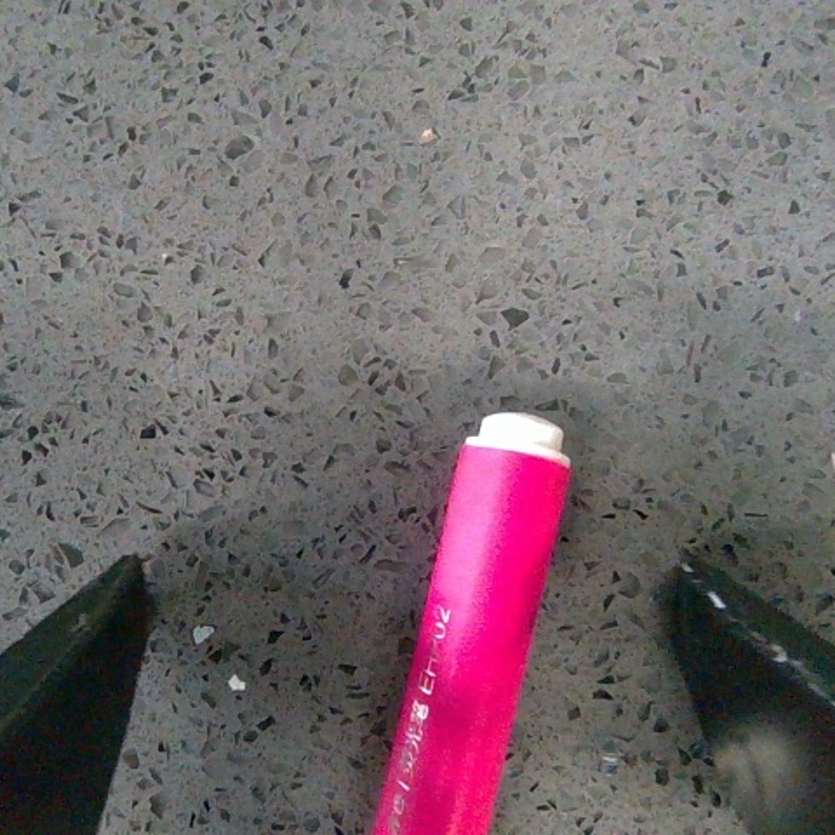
Relative to the gripper's current aim, how far over and up or down is the pink pen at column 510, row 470?
right by 14 mm and up by 19 mm
